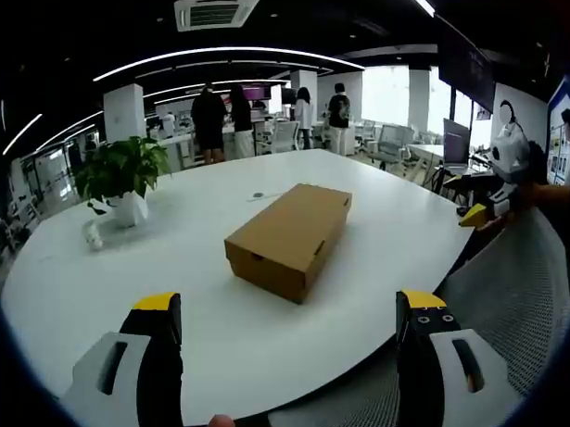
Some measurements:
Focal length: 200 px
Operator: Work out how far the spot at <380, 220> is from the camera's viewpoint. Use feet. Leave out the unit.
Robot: 1.7
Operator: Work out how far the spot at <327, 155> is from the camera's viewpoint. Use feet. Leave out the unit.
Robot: 4.0
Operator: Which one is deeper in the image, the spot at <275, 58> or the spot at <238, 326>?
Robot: spot at <275, 58>
